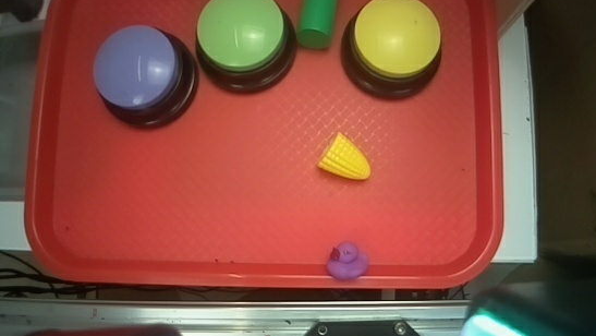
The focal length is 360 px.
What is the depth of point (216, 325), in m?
0.294
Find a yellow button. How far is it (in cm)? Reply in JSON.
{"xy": [397, 34], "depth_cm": 28.1}
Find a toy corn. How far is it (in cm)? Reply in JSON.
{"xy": [345, 157], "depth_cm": 28.6}
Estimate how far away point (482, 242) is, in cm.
30.4
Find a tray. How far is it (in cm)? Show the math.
Location: (165, 213)
Edges: (32, 120), (499, 120)
Apparent span = 499 - 32 = 467 px
True span ≈ 41.0 cm
Depth = focal length · true span / apparent span = 360 · 41.0 / 467 = 31.6 cm
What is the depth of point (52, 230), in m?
0.302
